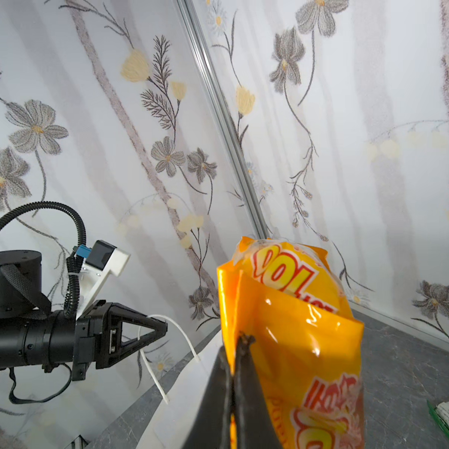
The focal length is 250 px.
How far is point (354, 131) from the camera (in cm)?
51.6
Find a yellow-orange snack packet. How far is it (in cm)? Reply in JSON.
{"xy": [284, 303], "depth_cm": 9.7}
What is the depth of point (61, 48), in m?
0.558
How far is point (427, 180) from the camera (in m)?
0.457
